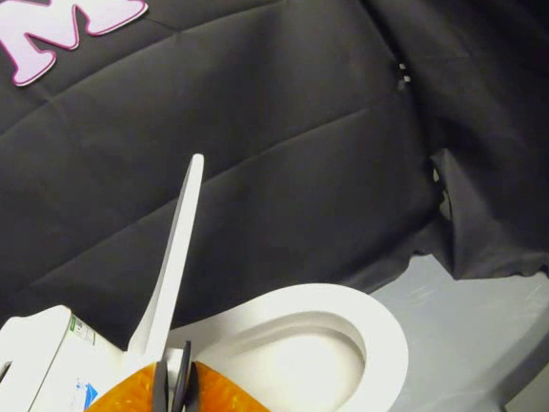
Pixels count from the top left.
1. For this image, determine the depth of the spot at pixel (360, 137). I need it in cm. Just the number.
78.7
2. Compare the spot at pixel (357, 365) with the spot at pixel (128, 51): which one is closer to the camera?
spot at pixel (357, 365)
3. how far the spot at pixel (344, 208) from the spot at pixel (7, 117)
I need it in cm. Just the number.
86.0
4. The spot at pixel (93, 95) is how far from the camera? I need it in cm. Just the number.
54.6
5. What's the depth to the spot at pixel (15, 231)? I need it in cm. Just the number.
53.1
6. camera distance: the spot at pixel (344, 208) less than the spot at pixel (7, 117)? (yes/no)
No
